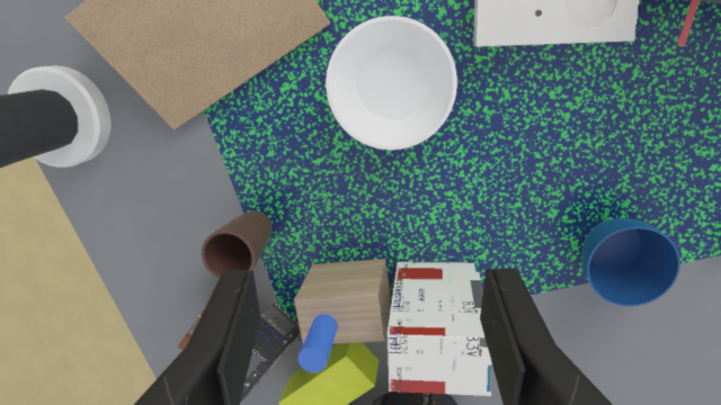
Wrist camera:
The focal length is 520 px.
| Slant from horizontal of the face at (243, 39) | 20° |
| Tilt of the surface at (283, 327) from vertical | 0° |
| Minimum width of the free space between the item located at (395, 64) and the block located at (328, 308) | 11cm |
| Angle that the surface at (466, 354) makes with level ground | 0° |
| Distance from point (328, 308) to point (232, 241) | 12cm |
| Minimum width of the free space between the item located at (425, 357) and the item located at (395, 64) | 11cm |
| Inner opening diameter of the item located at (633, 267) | 6cm |
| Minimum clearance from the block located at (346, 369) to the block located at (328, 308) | 3cm |
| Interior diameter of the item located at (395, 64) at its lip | 10cm |
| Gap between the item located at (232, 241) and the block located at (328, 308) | 4cm |
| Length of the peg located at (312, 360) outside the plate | 5cm |
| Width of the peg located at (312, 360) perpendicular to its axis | 2cm |
